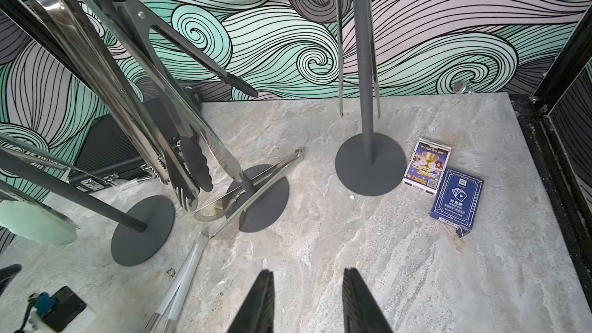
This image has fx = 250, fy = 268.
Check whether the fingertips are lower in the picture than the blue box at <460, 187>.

Yes.

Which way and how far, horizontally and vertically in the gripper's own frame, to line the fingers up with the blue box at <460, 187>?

Right by 269 millimetres, down by 174 millimetres.

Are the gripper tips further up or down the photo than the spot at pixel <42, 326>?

Up.

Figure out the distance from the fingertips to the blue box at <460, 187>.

About 433 millimetres.

